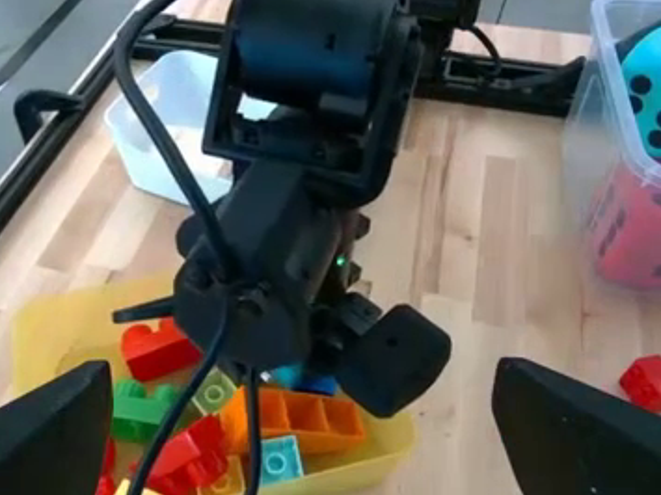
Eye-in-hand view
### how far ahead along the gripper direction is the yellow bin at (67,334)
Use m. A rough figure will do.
0.35

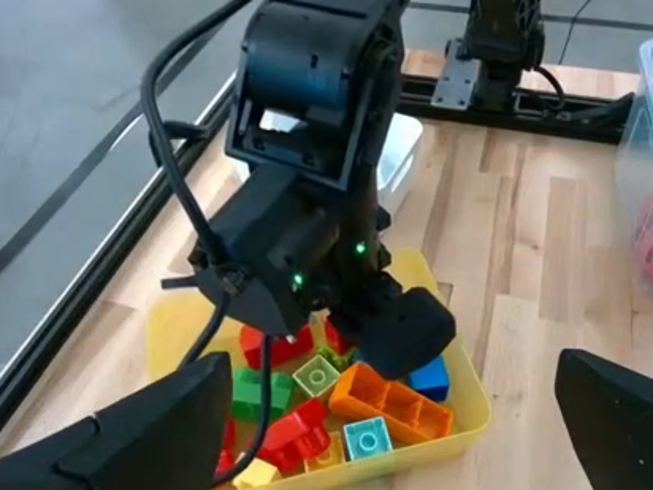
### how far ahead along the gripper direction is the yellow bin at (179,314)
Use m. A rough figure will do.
0.33

